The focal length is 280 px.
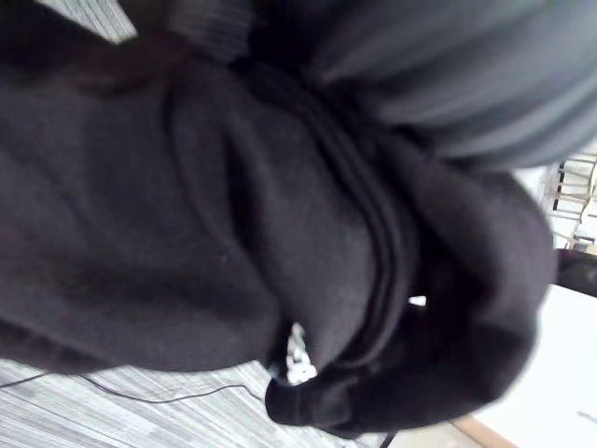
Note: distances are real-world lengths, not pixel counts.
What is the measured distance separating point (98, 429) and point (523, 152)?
3.191 feet

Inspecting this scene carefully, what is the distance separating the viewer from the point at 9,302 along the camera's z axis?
4.9 cm

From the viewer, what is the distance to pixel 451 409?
0.064 meters

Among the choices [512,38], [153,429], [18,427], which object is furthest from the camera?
[153,429]

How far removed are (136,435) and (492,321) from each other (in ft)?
3.316

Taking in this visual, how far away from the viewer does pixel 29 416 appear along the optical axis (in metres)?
0.573

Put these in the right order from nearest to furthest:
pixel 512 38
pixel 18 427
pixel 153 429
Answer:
pixel 512 38
pixel 18 427
pixel 153 429

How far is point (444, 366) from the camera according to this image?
0.065m

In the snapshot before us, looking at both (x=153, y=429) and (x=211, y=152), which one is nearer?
(x=211, y=152)

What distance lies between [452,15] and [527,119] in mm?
22

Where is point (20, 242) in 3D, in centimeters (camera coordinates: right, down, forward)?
(-5.0, 0.2, 4.9)

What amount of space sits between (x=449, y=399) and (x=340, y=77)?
72 millimetres

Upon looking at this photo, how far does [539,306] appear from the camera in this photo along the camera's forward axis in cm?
5.9

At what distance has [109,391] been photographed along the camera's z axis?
0.675 m

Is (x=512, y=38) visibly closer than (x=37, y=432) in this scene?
Yes

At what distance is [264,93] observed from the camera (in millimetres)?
56

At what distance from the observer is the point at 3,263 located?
0.048m

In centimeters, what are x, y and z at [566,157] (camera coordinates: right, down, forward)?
(5.5, -1.6, 5.9)

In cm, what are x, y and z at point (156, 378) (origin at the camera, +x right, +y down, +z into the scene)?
(-39.8, 38.7, 74.8)

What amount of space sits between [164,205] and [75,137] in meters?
0.019

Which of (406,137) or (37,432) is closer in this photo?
(406,137)

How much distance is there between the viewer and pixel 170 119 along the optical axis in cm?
5.1

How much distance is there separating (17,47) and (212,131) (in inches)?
2.61
